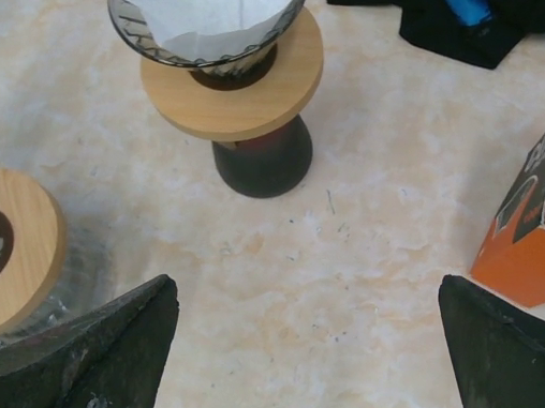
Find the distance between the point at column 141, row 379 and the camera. The point at column 141, row 379 sits about 0.120 m away.
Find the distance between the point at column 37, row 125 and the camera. The point at column 37, row 125 sits about 0.492 m away.
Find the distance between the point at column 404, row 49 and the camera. The point at column 404, row 49 sits about 0.463 m away.
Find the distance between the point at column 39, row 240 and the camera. The point at column 39, row 240 sits about 0.320 m away.
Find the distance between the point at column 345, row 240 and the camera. The point at column 345, row 240 sits about 0.399 m away.
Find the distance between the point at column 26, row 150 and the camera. The point at column 26, row 150 sits about 0.482 m away.
